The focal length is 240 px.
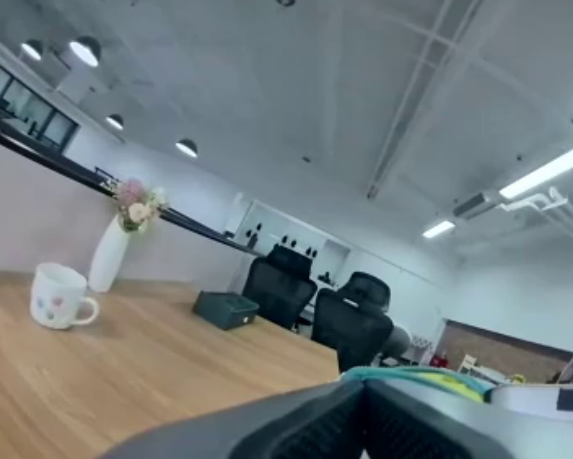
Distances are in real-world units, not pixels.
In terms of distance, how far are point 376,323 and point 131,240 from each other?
1138 mm

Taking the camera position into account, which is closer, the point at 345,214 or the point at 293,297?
the point at 293,297

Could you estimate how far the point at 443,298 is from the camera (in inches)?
180.33

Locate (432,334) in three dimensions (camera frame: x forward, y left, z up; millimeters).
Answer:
(4449, -3142, -2343)

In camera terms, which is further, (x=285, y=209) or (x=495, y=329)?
(x=285, y=209)

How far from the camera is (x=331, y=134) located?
4.344 metres

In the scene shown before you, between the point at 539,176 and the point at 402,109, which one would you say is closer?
the point at 539,176

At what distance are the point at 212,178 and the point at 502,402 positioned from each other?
6194mm

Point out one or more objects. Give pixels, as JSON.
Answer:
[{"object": "pouch", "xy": [446, 373]}]

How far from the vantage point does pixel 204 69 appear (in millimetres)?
4219

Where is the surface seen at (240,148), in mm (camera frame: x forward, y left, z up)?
(5915, 1125, 1888)

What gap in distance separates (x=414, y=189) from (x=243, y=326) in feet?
14.453

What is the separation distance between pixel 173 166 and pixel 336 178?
390.6cm

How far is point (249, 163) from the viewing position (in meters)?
5.811

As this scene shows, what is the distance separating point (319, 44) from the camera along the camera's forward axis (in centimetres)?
268.4

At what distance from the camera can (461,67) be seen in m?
1.732

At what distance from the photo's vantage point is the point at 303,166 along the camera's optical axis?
18.589 feet

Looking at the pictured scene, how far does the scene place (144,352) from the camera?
0.452 m
